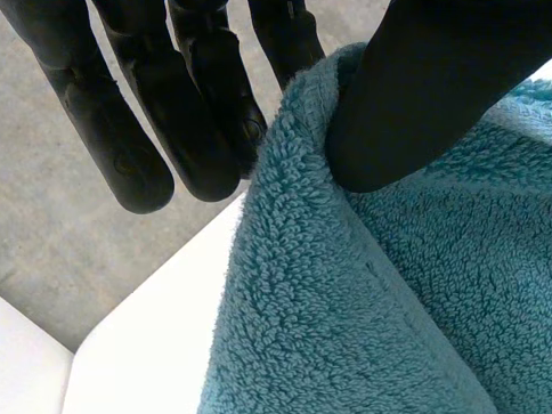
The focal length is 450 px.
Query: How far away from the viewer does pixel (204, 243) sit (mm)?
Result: Close to 623 mm.
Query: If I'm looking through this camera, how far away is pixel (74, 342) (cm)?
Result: 63.6 cm, roughly.
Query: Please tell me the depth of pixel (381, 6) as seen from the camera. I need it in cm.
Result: The depth is 67.6 cm.
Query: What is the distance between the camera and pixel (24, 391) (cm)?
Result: Approximately 48.1 cm.
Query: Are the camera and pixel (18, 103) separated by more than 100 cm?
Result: no
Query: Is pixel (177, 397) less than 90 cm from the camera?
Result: yes
